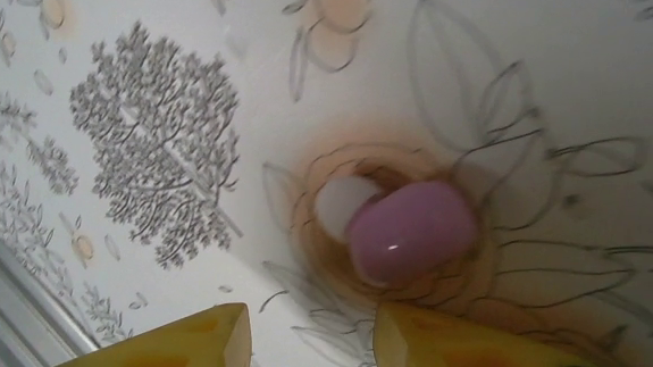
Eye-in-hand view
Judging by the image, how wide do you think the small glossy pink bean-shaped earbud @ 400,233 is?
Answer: About 0.017 metres.
